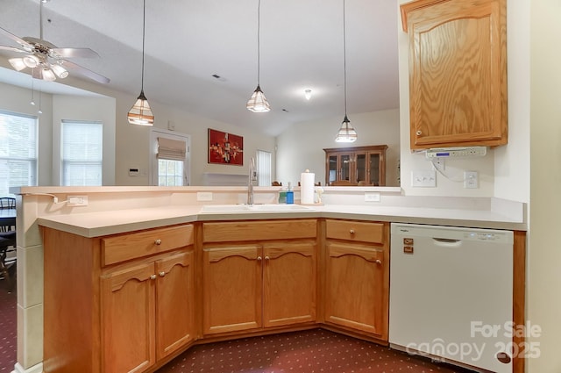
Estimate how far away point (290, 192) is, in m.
2.170
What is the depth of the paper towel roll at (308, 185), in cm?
212.7
